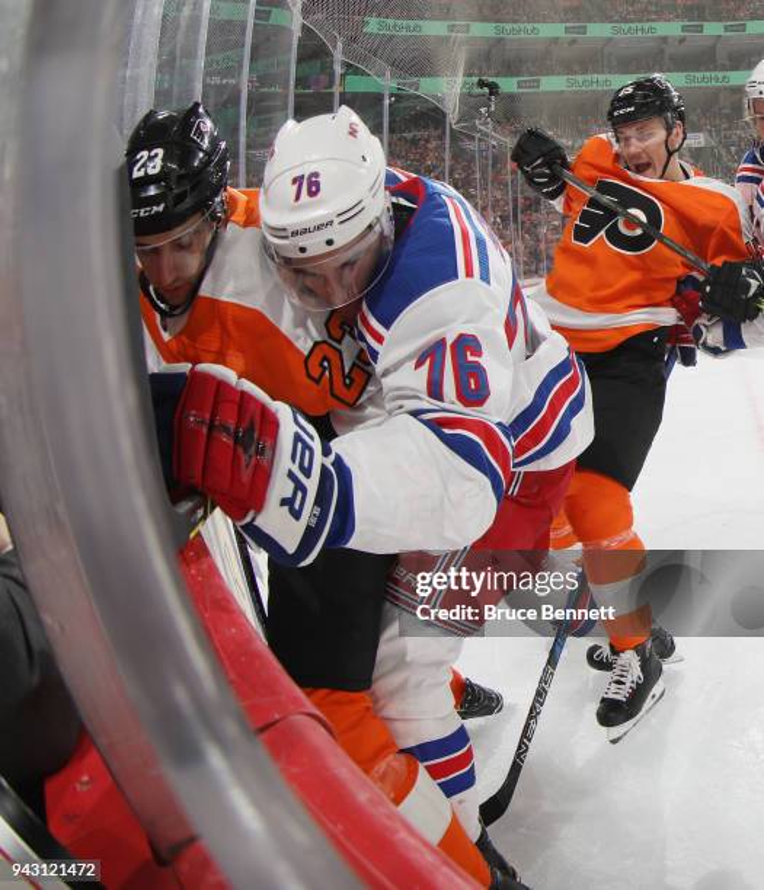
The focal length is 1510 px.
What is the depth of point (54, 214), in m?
1.263
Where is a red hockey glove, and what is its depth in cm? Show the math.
Pixel: (261, 466)
Edges: (184, 389), (341, 546)
Apparent size = √((341 - 184)² + (546 - 389)²) = 222 px
Physical size ≈ 29.5 cm
Distance = focal length × physical size / apparent size = 1510 × 29.5 / 222 = 200.7 cm
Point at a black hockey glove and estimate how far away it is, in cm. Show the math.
Pixel: (540, 162)
Edges: (527, 130), (555, 198)
Apparent size = √((555 - 527)² + (198 - 130)²) = 74 px
Physical size ≈ 20.7 cm
Distance = focal length × physical size / apparent size = 1510 × 20.7 / 74 = 422.4 cm
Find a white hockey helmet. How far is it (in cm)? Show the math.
Pixel: (326, 204)
Edges: (325, 115), (331, 306)
Apparent size = √((331 - 325)² + (306 - 115)²) = 191 px
Physical size ≈ 30.9 cm
Distance = focal length × physical size / apparent size = 1510 × 30.9 / 191 = 244.3 cm
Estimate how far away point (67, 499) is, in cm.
128.9
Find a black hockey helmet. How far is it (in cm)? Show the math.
Pixel: (175, 169)
Edges: (162, 231), (194, 102)
Apparent size = √((194 - 162)² + (231 - 102)²) = 133 px
Physical size ≈ 22.9 cm
Distance = focal length × physical size / apparent size = 1510 × 22.9 / 133 = 260.0 cm
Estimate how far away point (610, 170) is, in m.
4.102
